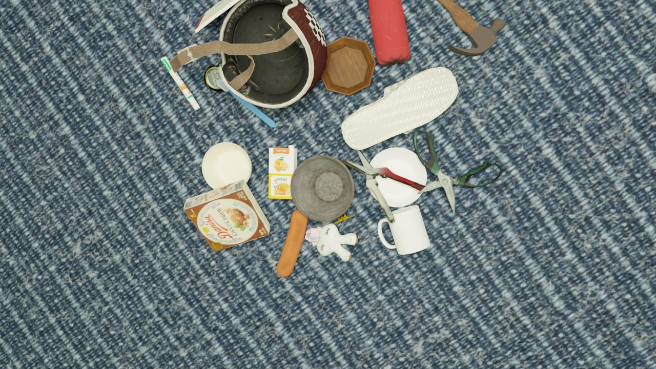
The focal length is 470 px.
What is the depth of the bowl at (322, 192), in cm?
105.7
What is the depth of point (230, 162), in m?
1.06
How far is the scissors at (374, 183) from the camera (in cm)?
102.7
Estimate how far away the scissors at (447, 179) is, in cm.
103.2
